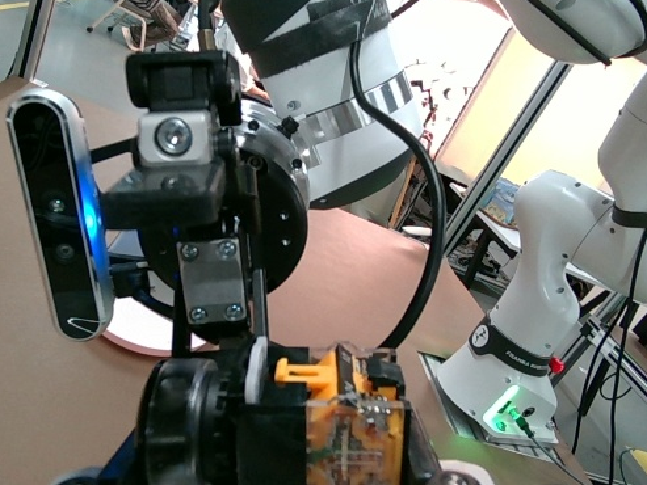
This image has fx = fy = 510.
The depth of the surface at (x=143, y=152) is 18.8 centimetres.
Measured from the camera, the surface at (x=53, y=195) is 17.8 centimetres away.
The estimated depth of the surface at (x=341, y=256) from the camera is 116.0 centimetres.
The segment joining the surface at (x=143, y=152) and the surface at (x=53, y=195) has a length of 3.5 centimetres.
